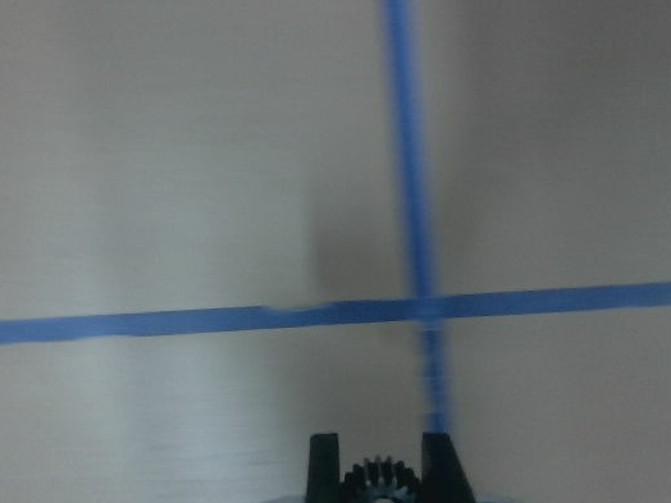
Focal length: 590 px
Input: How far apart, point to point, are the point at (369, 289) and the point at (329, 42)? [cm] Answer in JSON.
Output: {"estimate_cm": 9.9}
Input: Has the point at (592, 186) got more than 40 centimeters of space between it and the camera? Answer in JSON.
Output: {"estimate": false}
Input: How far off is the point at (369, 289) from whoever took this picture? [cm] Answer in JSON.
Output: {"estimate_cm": 24.6}
